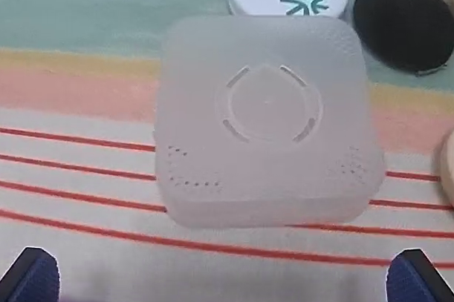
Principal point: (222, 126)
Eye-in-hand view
**Question:** The camera defines the axes x right, y down, z forward. What's the position of the green logo relative to it in inches?
**Answer:** (1.5, -2.2, 7.7)

